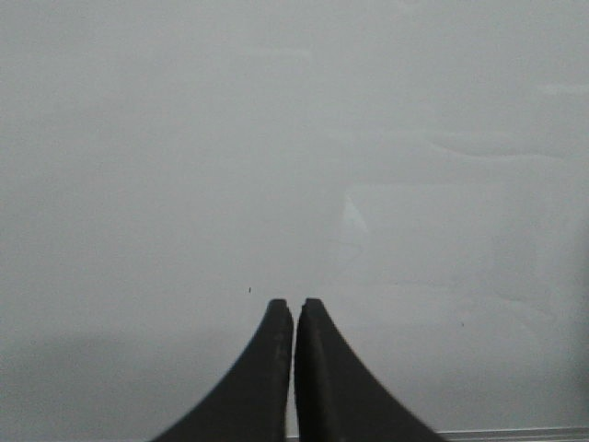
Q: Checking: how far is the point at (288, 311) from my camera right now? (Unit: inches) Leave out the unit.
A: 4.1
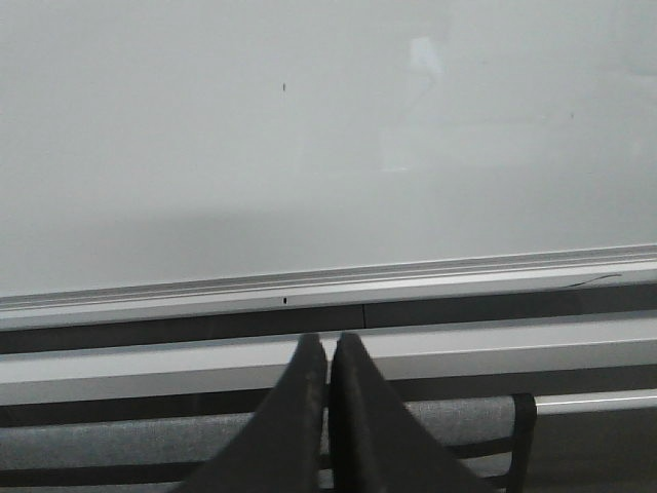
Q: Checking: how far is the point at (12, 143) from my camera right now? (Unit: inches) Leave out the unit.
A: 6.9
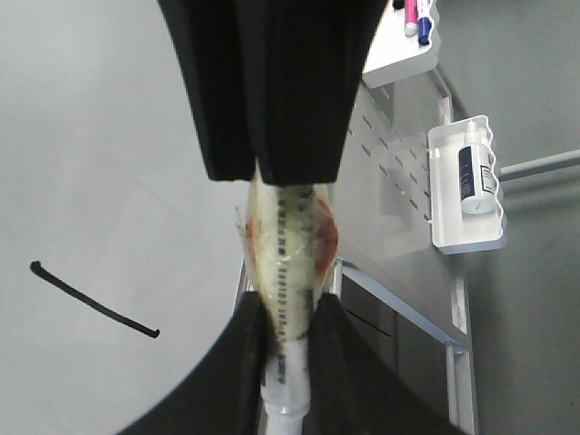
Q: Checking: how far is the point at (515, 312) from my camera right now? (Unit: inches) Leave out the unit.
A: 36.0
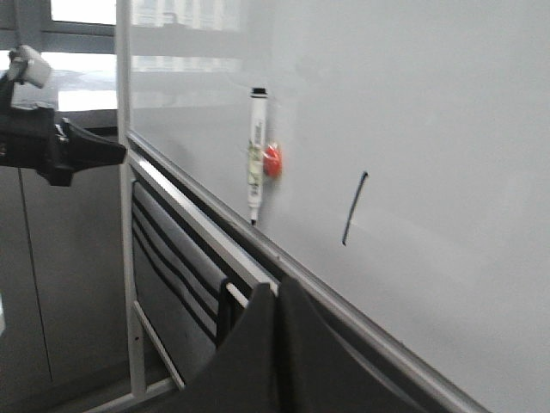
Q: Checking: how far is the point at (517, 259) from my camera right now? (Unit: inches) Leave out the unit.
A: 9.0
